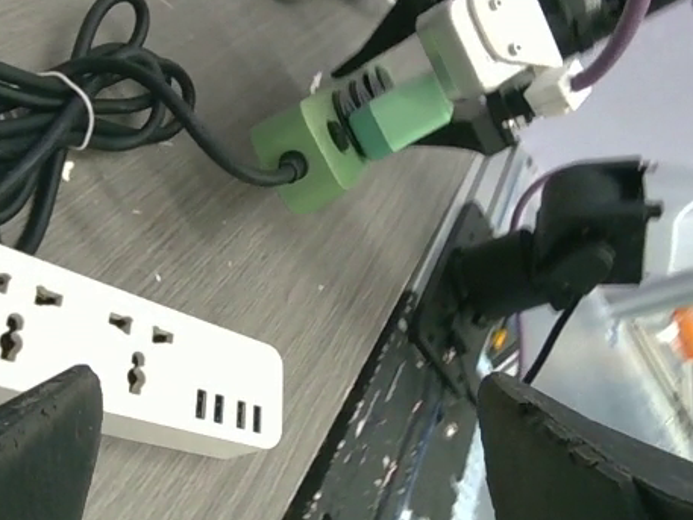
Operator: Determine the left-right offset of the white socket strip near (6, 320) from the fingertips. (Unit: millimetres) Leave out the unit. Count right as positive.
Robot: -97
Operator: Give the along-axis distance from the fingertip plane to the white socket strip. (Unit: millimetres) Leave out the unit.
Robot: 56
